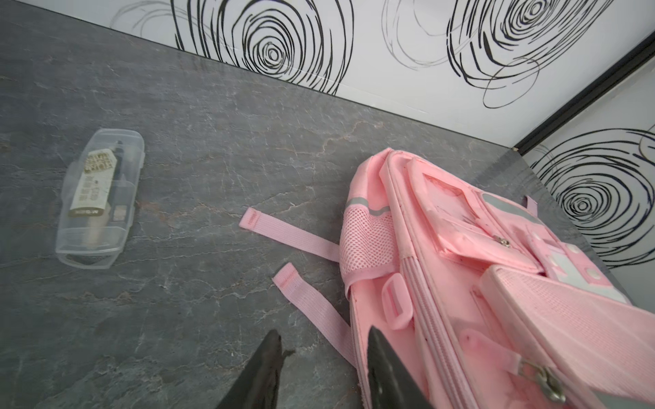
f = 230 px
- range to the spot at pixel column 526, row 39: 0.477 metres
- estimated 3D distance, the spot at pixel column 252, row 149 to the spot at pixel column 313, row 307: 0.209 metres
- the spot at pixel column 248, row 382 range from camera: 0.065 metres
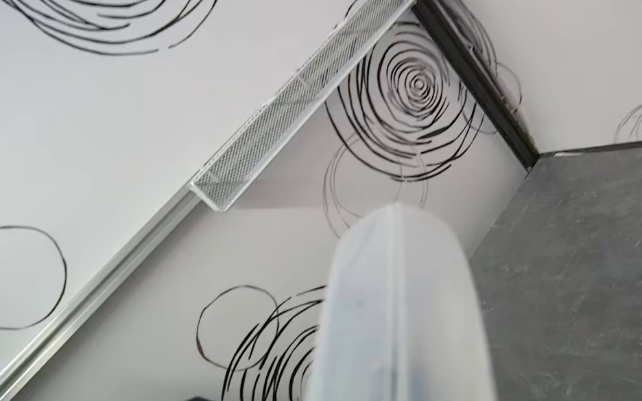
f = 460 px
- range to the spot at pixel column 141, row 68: 0.682 metres
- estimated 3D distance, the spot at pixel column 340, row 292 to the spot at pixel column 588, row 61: 0.736 metres
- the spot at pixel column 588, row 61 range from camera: 0.652 metres
